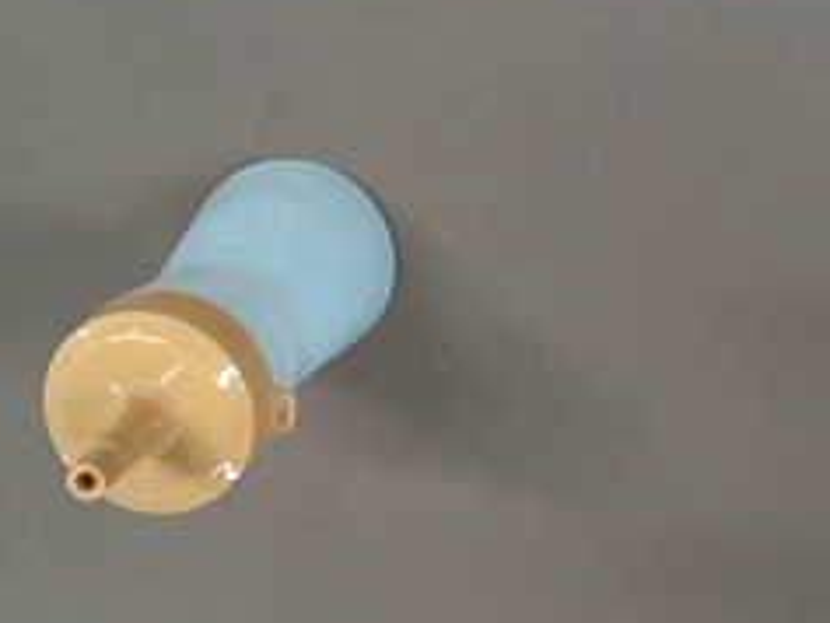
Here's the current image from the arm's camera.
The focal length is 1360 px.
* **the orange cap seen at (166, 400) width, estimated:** 5 centimeters
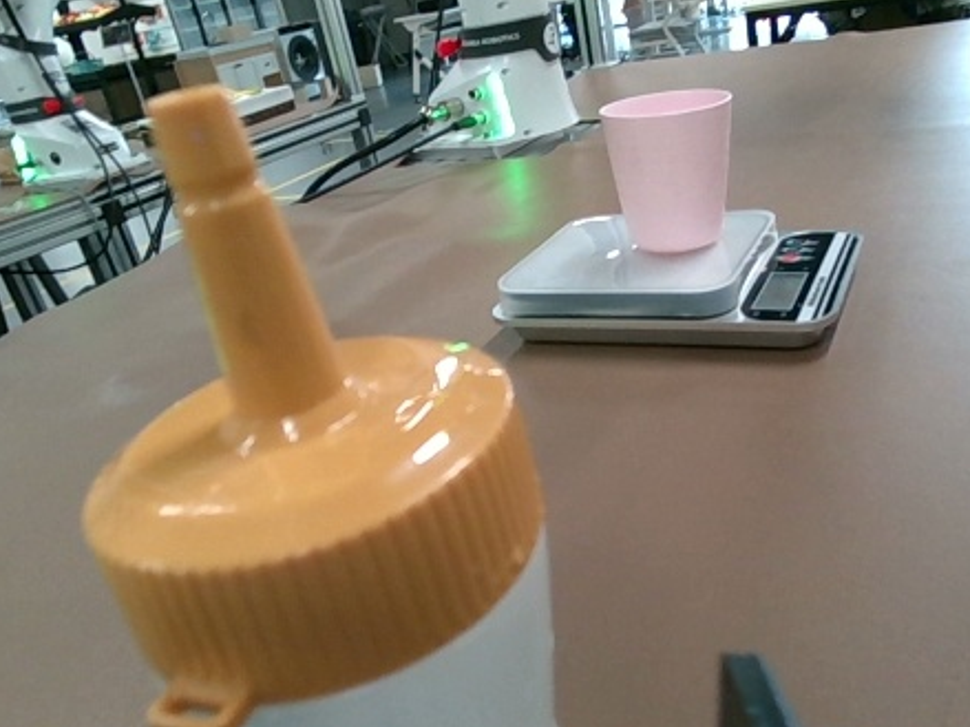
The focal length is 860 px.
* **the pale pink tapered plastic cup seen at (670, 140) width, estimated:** 7 centimeters
